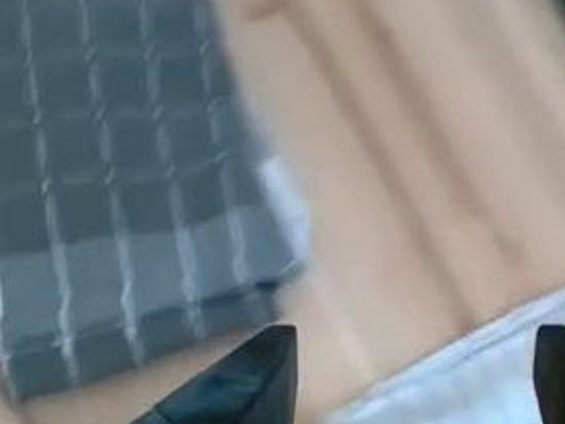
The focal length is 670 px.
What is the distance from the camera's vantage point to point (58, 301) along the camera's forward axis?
0.344 m

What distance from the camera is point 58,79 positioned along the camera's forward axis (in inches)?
14.78

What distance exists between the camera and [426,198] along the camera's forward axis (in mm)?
414

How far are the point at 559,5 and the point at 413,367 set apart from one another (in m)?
0.293

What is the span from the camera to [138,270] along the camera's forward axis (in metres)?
0.348

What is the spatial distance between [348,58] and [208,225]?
0.151m

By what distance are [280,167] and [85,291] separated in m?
0.131

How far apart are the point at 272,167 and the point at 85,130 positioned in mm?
104

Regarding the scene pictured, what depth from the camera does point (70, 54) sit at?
379 millimetres

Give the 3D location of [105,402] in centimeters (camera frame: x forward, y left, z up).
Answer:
(35.0, 9.0, -9.8)

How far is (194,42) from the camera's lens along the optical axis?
38.9cm

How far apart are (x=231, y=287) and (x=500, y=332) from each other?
16.7cm

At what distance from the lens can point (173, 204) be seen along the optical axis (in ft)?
1.187

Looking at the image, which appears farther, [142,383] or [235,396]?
[142,383]

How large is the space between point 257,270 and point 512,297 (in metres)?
0.167

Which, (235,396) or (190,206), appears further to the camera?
(190,206)

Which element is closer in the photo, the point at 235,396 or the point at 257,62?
the point at 235,396

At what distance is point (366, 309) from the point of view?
0.386m

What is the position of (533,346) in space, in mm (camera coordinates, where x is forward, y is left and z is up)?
(378, -149, -80)

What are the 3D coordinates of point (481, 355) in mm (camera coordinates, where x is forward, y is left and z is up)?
(378, -118, -84)

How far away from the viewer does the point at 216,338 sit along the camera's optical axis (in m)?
0.359
